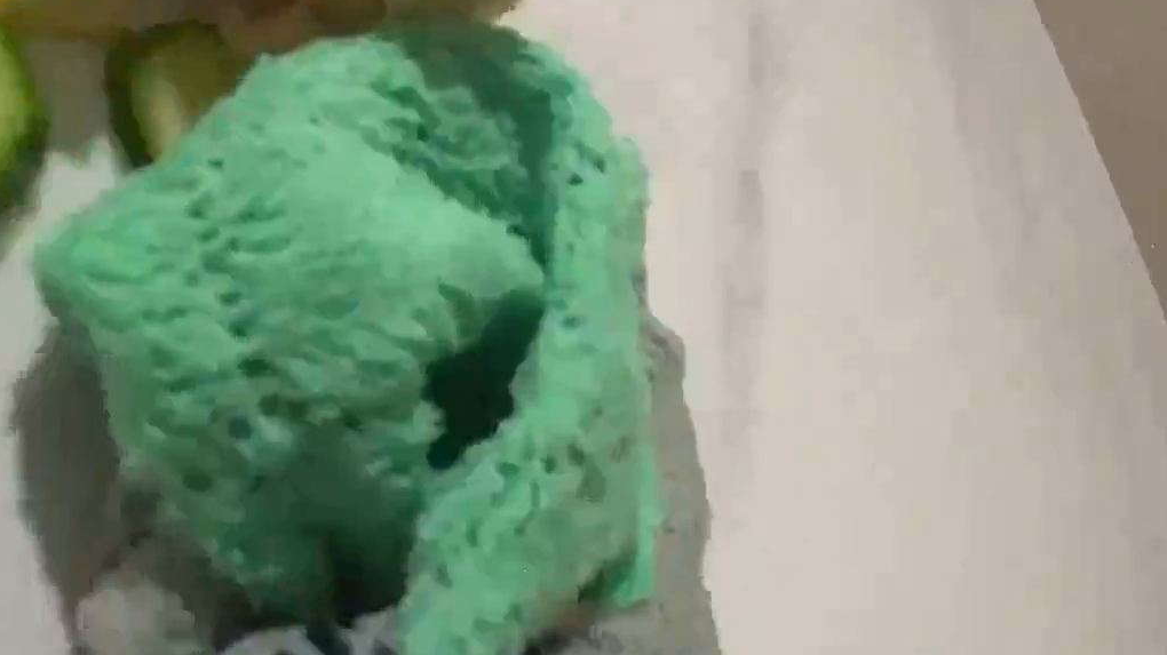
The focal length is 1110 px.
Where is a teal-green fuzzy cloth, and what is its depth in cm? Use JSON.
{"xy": [358, 312], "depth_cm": 9.9}
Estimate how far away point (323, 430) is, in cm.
9.7
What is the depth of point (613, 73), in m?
0.214
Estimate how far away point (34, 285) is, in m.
0.109
